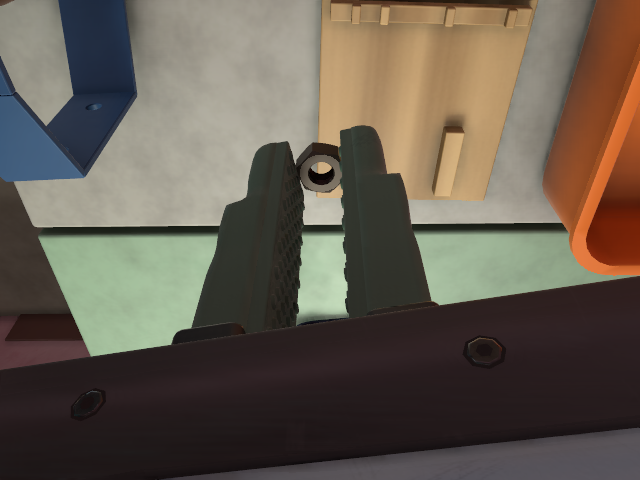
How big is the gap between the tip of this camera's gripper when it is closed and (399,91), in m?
0.128

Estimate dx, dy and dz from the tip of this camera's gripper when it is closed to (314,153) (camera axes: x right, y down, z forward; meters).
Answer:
(-0.002, -0.002, -0.008)

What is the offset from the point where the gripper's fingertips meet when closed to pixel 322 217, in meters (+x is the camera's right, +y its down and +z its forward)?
(0.001, 0.009, 0.165)

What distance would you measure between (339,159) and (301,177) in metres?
0.012

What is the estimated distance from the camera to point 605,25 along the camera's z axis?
0.745 feet

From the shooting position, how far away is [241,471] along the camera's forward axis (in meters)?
0.055

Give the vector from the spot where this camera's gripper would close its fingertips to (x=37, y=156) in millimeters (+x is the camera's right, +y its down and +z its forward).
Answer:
(-97, -6, 23)

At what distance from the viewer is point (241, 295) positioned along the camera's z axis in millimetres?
95

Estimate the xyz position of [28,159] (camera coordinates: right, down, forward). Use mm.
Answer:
(-101, -28, 175)

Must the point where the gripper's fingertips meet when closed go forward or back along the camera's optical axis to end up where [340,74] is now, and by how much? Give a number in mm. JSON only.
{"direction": "forward", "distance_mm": 103}

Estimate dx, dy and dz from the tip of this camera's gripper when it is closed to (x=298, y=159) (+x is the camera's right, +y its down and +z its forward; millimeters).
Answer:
(-7, -1, -2)

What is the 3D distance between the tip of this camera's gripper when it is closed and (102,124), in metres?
0.115

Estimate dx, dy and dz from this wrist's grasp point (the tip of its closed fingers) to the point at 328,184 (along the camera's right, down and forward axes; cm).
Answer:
(0.2, 0.6, -0.2)

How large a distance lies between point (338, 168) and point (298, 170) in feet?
0.038

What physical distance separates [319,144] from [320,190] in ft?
0.044

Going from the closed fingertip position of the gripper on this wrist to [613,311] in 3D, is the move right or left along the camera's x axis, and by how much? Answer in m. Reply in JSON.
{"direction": "right", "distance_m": 0.034}

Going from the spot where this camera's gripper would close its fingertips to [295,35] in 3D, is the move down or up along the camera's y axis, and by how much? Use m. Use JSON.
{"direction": "up", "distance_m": 0.077}

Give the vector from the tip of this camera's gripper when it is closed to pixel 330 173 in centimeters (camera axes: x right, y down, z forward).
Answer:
(0.3, 0.3, 0.1)

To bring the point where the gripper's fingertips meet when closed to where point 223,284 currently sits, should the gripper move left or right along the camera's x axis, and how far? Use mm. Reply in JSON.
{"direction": "left", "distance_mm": 19}

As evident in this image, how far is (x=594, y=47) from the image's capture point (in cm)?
23.6
